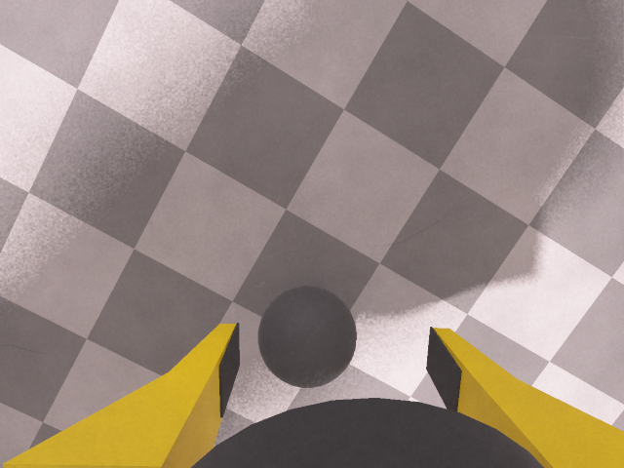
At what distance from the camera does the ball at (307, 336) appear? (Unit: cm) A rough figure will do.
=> 14 cm
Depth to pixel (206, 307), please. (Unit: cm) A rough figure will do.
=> 18 cm
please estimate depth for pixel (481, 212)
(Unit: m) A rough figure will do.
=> 0.17 m
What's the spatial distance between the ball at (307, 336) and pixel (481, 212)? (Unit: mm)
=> 95 mm
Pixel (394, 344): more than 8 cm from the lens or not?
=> Yes
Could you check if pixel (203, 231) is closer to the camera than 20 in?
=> Yes
